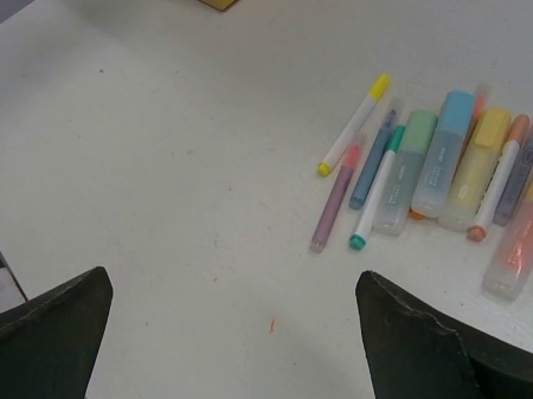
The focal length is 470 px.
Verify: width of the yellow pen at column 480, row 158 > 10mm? Yes.
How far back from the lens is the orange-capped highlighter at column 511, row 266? About 317mm.
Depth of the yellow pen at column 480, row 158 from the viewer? About 362mm.
